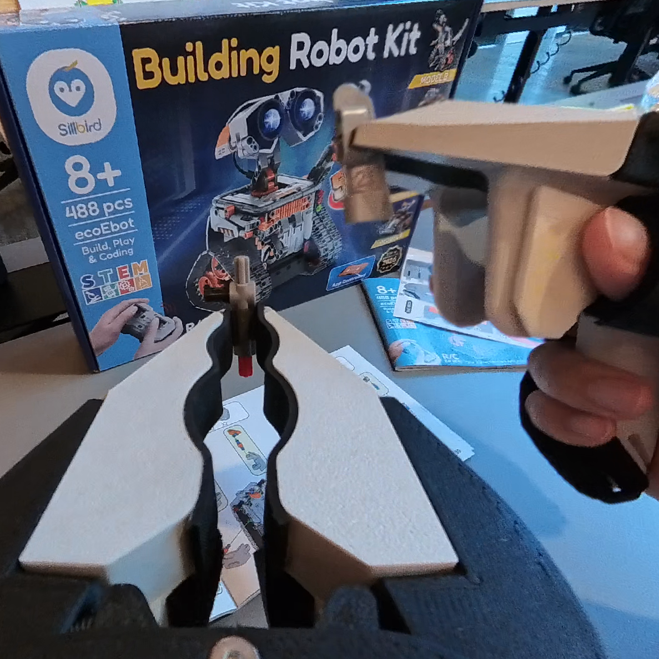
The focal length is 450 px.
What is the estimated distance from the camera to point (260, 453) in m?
0.28

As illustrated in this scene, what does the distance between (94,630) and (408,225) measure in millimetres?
433

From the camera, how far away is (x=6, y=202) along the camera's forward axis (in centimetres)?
201.6

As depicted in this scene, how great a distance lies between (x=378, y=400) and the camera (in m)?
0.10

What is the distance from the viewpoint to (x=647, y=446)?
0.17 m

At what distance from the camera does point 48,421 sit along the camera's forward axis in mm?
284

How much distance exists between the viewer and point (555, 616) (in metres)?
0.06

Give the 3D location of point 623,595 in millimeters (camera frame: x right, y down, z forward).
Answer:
(147, 139, 257)

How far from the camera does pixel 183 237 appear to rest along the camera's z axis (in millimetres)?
302

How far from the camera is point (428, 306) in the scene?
1.419 feet

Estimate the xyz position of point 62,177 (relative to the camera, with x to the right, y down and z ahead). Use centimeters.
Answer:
(-15.0, -8.5, 23.1)

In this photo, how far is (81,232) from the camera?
25.5cm

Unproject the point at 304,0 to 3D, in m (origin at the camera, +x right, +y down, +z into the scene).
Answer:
(-0.019, -0.198, 0.285)
